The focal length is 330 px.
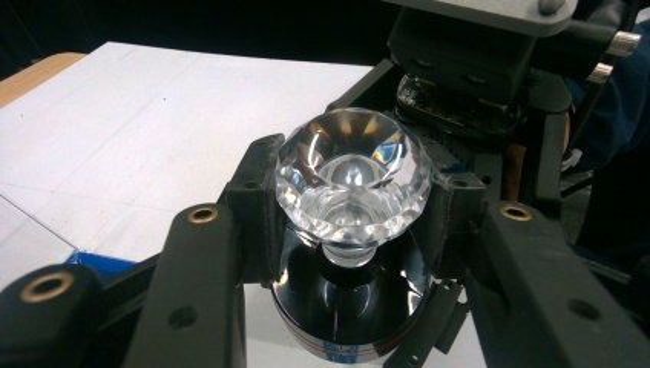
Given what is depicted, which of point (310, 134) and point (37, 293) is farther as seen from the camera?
point (310, 134)

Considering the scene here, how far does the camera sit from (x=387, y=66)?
0.15 m

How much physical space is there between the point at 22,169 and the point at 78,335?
337mm

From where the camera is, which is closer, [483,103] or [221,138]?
[483,103]

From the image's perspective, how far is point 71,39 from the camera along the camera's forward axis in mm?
1109

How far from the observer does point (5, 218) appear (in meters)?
0.26

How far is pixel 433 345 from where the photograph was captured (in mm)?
105

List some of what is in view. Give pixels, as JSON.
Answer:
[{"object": "clear faceted knob", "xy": [353, 180]}]

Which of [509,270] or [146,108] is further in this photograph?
[146,108]

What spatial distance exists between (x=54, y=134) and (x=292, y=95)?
24.6 centimetres

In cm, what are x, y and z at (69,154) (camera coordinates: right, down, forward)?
(-24.1, -2.9, 31.1)

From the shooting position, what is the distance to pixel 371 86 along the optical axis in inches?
5.86

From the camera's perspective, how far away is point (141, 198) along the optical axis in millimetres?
271

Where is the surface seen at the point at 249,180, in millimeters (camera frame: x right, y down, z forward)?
(-19, -1, 83)

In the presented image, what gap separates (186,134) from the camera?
0.34 meters

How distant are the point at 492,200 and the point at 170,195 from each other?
244mm

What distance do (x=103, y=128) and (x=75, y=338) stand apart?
0.35m

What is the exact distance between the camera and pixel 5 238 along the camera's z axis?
0.794 ft
